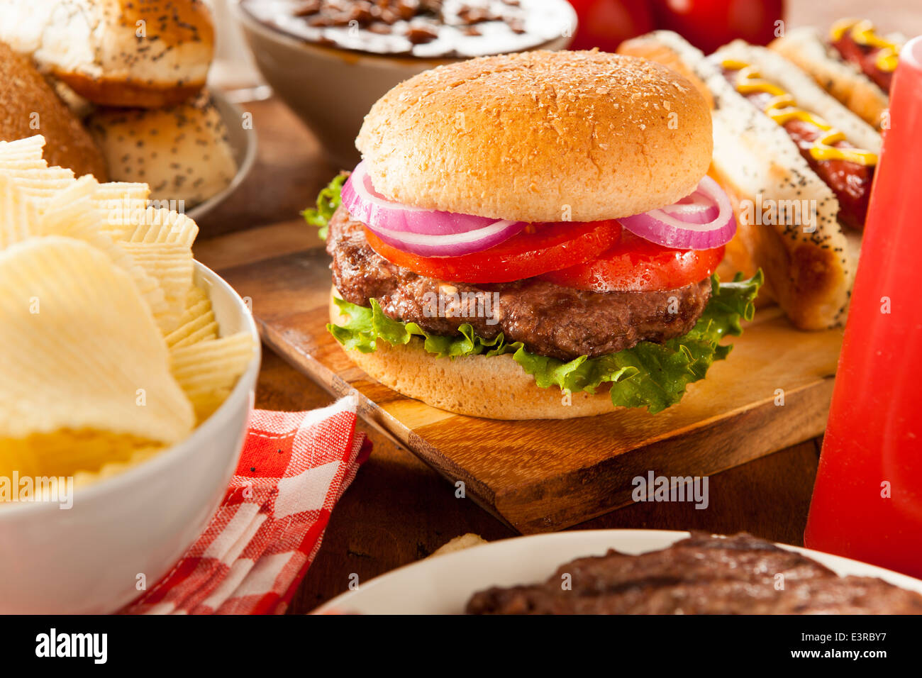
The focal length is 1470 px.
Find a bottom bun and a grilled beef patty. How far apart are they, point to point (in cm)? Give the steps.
Bottom bun: pixel (469, 381), depth ≈ 42.1 cm
Grilled beef patty: pixel (515, 304), depth ≈ 41.3 cm
Difference in the image plane ≈ 2.5 cm
Depth difference = 42.1 − 41.3 = 0.8 cm
Distance = √(difference in the image plane² + depth difference²) = √(2.5² + 0.8²) = 2.6 cm
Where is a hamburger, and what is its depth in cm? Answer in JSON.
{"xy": [534, 239], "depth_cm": 41.0}
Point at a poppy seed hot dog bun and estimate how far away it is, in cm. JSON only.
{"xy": [777, 181], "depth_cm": 48.8}
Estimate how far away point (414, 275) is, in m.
0.427
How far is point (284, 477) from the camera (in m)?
0.375
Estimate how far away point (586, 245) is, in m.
0.410
